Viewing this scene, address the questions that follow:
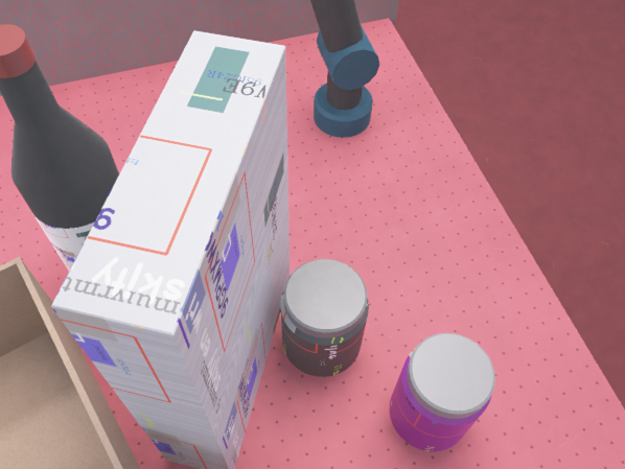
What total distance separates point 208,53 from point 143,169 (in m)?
0.097

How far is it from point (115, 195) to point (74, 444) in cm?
31.5

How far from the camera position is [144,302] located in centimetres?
28.1

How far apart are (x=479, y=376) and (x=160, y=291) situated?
0.280m

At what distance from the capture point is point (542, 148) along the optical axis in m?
1.676

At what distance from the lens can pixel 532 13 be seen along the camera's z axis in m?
2.001

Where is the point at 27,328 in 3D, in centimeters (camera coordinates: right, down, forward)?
(-26.8, 8.9, 56.5)

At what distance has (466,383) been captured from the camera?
461 millimetres

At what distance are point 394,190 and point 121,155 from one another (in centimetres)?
32.3

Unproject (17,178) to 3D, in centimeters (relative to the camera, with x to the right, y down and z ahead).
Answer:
(-22.0, -4.2, 44.9)

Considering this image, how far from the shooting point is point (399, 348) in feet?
1.934

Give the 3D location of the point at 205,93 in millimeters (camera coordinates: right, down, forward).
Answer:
(-63, -83, 358)

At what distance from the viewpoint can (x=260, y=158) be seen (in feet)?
1.240

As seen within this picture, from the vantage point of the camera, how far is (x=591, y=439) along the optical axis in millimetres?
545

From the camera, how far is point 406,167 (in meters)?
0.717

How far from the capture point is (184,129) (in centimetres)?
34.2

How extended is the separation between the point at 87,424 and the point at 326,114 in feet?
1.380
